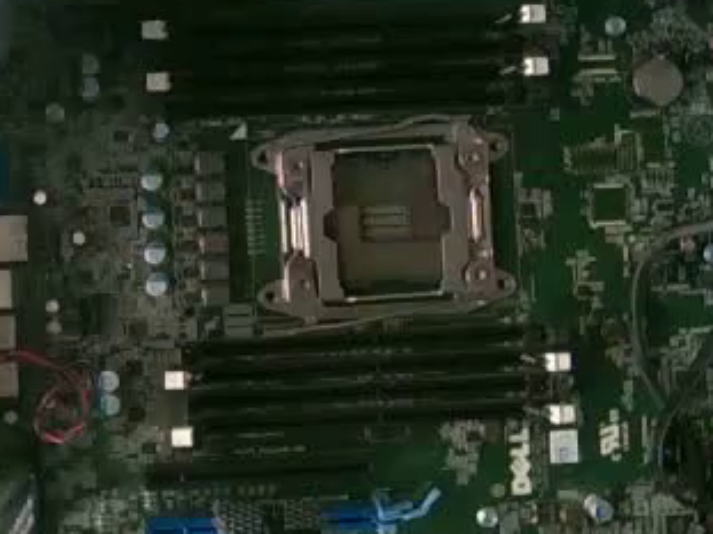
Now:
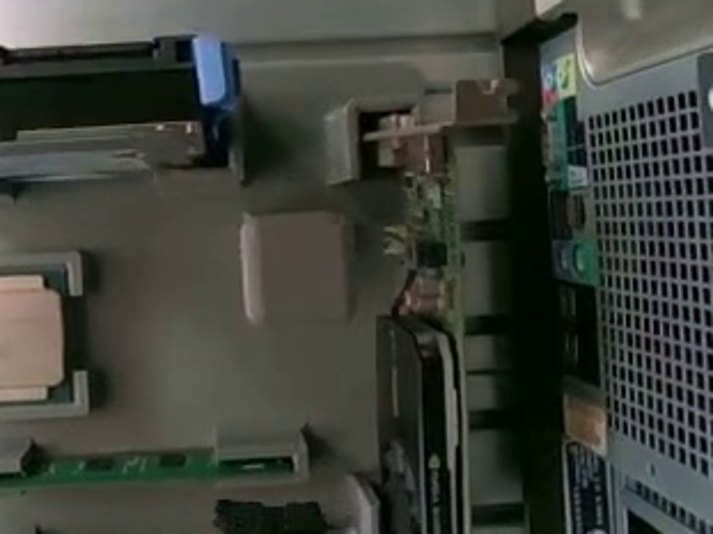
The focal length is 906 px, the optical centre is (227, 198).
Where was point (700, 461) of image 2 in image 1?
out of view
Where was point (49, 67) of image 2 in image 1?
out of view
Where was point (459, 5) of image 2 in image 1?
out of view
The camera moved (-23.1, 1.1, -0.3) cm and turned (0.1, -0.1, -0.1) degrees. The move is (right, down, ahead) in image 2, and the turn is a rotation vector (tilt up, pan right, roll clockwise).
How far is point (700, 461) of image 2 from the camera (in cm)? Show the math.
Match in image 1: out of view, so can't triangulate
Estimated depth ~ 25.9 cm
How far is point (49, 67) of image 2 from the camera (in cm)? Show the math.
Match in image 1: out of view, so can't triangulate
Estimated depth ~ 22.3 cm
